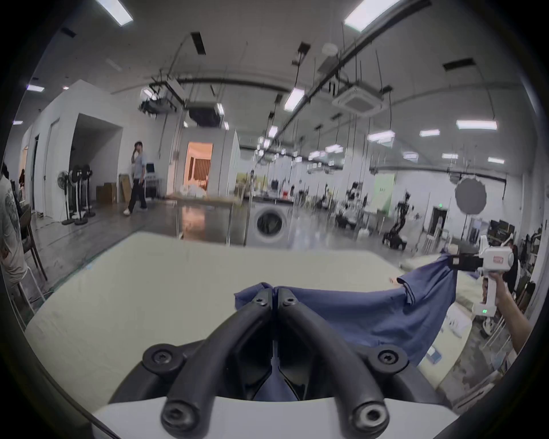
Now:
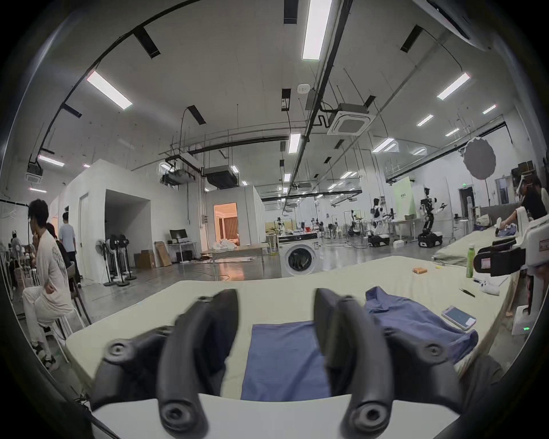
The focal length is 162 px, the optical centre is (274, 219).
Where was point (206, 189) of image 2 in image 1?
[185, 123]
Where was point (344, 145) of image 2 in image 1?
[342, 119]
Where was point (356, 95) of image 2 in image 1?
[377, 79]
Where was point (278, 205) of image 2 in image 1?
[254, 157]
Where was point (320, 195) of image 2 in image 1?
[298, 159]
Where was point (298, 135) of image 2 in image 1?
[300, 93]
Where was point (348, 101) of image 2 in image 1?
[366, 81]
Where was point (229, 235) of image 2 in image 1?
[198, 176]
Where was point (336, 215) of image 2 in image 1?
[309, 183]
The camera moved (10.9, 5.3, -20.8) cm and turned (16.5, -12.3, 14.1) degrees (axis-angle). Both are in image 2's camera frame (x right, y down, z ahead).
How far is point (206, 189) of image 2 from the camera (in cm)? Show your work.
Same point in image 1: (185, 123)
Lens distortion: too large to triangulate
Estimated depth ≈ 758.1 cm
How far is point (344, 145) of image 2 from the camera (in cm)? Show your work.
Same point in image 1: (342, 119)
Lens distortion: too large to triangulate
Estimated depth ≈ 815.0 cm
